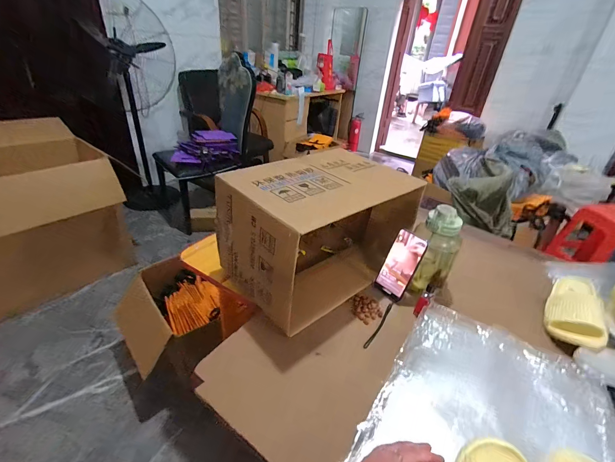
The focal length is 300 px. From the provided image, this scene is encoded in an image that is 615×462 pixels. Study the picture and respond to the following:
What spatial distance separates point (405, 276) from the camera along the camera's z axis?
68.9cm

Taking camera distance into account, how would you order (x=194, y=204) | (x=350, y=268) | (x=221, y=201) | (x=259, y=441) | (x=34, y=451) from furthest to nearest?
(x=194, y=204)
(x=34, y=451)
(x=350, y=268)
(x=221, y=201)
(x=259, y=441)

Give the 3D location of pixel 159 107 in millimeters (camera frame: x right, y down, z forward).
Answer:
(-1144, -954, 2295)

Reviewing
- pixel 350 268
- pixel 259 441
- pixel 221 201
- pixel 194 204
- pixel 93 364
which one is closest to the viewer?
pixel 259 441

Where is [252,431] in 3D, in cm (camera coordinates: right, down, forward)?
(-8.5, 30.6, 45.4)

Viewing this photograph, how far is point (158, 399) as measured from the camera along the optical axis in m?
1.11

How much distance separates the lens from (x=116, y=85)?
201.4cm

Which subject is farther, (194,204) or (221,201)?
(194,204)

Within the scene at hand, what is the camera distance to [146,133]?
2.30m

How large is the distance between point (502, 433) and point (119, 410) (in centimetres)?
122.6

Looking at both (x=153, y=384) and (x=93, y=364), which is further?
(x=93, y=364)

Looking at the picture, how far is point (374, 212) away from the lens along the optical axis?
2.735ft

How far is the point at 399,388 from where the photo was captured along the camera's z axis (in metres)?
0.49

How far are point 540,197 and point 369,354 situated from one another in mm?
2231

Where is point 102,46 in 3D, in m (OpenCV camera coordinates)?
(-1.217, -1.094, 1.761)

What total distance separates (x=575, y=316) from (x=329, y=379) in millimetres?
569

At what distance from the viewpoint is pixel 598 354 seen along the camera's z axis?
0.59 m

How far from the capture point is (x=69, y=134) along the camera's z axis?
1451 millimetres

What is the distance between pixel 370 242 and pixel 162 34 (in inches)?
82.02

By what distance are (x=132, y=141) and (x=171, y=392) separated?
1.95 metres

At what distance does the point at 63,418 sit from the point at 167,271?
2.035 ft

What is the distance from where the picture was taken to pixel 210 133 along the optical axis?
7.219ft
